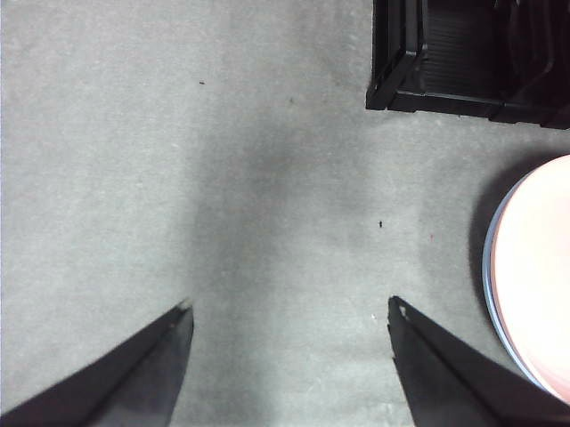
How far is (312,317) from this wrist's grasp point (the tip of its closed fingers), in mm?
186

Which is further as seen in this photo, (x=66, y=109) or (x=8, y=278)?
(x=66, y=109)

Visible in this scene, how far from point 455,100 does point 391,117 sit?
0.169ft

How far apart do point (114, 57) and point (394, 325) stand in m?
0.308

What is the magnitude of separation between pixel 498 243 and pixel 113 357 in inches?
11.55

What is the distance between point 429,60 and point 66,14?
299mm

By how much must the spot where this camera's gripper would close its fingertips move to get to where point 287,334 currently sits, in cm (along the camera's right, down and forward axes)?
(-0.4, 5.9, 17.4)

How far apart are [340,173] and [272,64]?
0.108 meters

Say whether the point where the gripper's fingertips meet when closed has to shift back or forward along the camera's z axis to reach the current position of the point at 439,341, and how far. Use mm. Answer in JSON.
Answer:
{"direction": "back", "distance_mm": 30}

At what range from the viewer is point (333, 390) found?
294 mm

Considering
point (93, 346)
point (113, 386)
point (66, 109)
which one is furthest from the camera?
point (66, 109)

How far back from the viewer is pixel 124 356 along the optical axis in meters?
0.089

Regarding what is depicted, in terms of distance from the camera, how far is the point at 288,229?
312 millimetres

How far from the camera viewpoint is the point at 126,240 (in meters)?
0.294

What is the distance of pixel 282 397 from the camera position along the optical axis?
28.9 centimetres

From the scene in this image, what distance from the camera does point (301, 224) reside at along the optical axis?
1.031 feet

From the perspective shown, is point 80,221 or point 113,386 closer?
point 113,386

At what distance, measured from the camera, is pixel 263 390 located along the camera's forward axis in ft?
0.943

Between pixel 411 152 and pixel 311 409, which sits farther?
pixel 411 152

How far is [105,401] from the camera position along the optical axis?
0.075 m

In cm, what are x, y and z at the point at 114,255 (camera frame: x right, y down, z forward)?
(-12.7, 3.0, 29.1)

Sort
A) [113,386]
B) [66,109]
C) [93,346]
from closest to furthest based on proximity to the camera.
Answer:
[113,386] → [93,346] → [66,109]

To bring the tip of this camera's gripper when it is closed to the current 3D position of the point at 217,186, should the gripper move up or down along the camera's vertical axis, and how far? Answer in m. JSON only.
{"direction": "up", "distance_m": 0.051}

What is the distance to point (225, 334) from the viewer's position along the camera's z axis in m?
0.291

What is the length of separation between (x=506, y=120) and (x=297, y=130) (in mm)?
183

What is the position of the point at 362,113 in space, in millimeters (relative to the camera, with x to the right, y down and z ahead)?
(59, -84, 339)

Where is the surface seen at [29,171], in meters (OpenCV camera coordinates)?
(-0.190, -0.031, 0.295)
